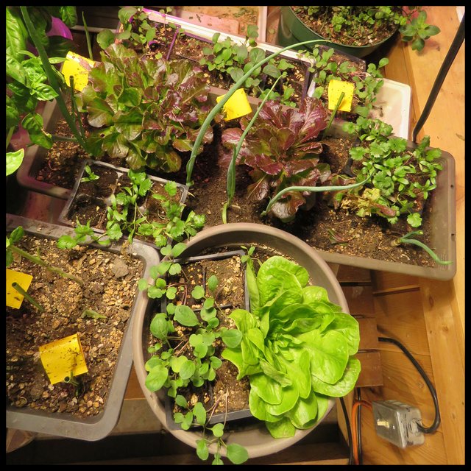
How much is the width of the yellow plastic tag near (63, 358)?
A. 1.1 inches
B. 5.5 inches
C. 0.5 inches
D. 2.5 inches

D

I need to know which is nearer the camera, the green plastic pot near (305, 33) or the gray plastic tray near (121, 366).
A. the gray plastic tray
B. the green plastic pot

A

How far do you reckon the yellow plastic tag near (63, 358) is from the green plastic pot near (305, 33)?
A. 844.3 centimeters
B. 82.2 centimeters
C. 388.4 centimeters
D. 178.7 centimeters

B

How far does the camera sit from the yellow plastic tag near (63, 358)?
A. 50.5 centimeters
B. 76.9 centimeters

B

